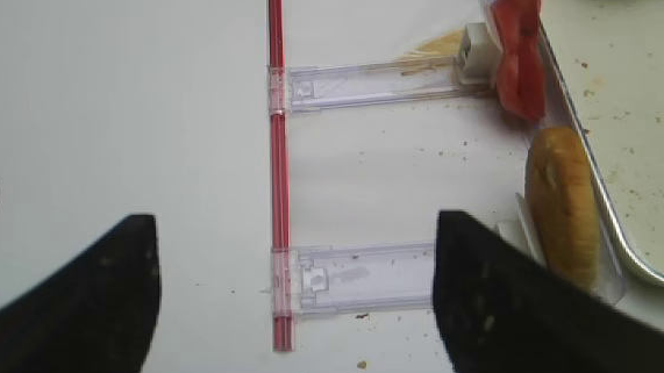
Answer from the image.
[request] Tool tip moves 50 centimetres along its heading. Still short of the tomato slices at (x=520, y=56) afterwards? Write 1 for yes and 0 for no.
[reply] 0
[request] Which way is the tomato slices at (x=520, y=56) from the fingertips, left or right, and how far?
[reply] The lateral move that lines the hand up with the tomato slices at (x=520, y=56) is 5.4 inches to the right.
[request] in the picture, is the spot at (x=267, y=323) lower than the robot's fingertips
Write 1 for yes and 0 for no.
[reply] 1.
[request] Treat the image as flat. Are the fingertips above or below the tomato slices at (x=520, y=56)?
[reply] In the image, the fingertips are below the tomato slices at (x=520, y=56).
